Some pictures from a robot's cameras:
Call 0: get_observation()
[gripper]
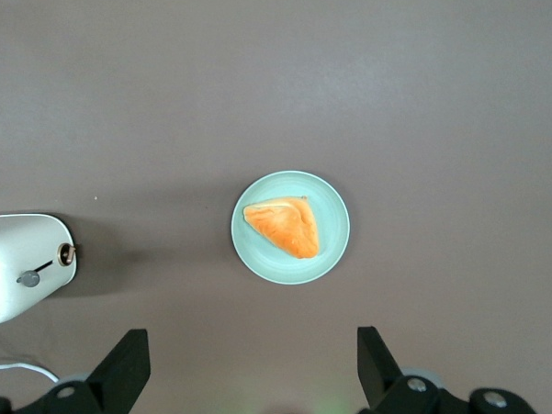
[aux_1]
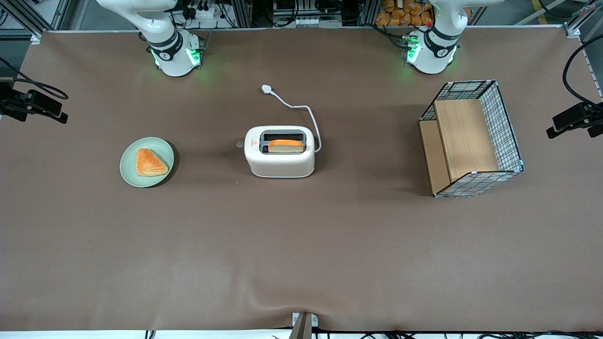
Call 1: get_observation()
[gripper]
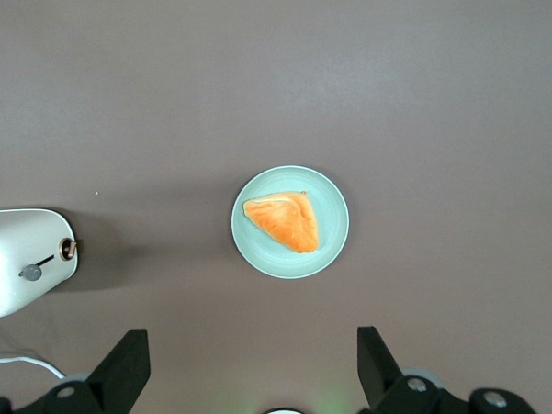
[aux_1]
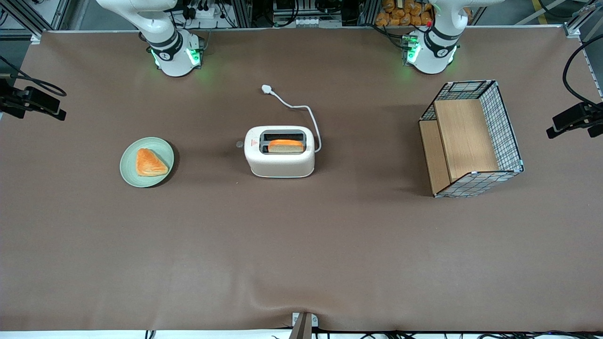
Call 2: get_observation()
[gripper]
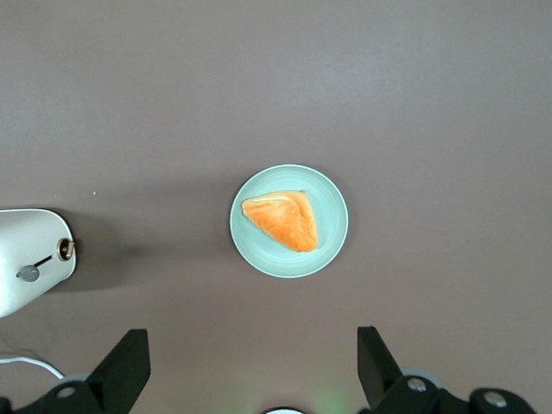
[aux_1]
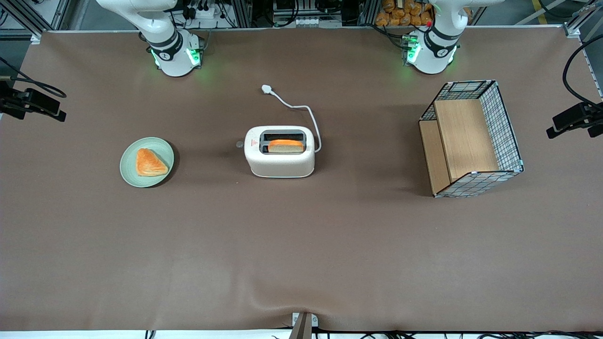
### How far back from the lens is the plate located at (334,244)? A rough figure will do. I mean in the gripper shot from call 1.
That's 0.62 m.

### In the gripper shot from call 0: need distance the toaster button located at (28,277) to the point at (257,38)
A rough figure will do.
approx 0.49 m

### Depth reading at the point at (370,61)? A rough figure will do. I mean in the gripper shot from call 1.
It's roughly 0.57 m from the lens.

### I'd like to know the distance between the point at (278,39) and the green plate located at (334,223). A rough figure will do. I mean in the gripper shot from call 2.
About 0.32 m, straight-line.

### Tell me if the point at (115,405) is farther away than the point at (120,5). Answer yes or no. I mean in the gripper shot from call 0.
no

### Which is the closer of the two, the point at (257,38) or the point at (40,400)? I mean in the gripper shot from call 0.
Should be the point at (40,400).

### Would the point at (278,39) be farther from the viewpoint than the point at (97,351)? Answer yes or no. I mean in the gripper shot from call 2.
no

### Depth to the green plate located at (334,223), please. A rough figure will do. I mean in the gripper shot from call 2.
Looks like 0.61 m.

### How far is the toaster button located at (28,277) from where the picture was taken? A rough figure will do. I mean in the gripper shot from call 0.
0.49 m.

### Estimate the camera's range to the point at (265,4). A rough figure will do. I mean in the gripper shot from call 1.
The depth is 0.55 m.

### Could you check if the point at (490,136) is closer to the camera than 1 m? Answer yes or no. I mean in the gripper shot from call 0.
yes

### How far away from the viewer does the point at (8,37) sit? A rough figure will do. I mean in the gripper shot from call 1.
That's 0.57 m.

